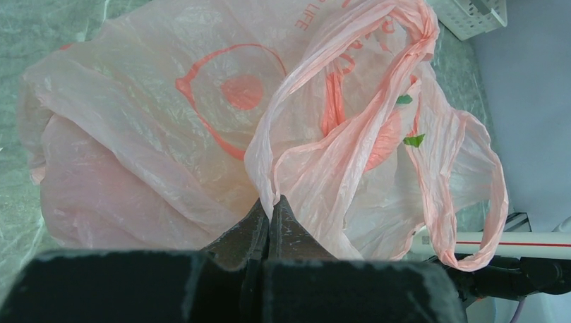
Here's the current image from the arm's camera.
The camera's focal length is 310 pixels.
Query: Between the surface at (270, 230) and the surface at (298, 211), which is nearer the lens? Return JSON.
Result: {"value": "surface at (270, 230)"}
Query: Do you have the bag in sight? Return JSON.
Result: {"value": true}
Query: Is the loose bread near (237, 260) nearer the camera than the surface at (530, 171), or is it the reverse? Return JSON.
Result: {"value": null}
